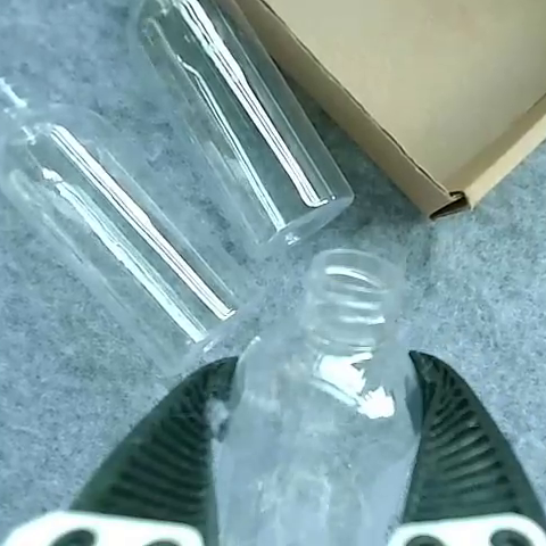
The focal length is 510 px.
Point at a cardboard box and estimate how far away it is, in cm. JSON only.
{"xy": [446, 88], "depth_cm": 20.7}
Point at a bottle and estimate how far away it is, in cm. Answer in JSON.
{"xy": [77, 181], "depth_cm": 19.3}
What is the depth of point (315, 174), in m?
0.17
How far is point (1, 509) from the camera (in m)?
0.18
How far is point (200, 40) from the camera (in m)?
0.17
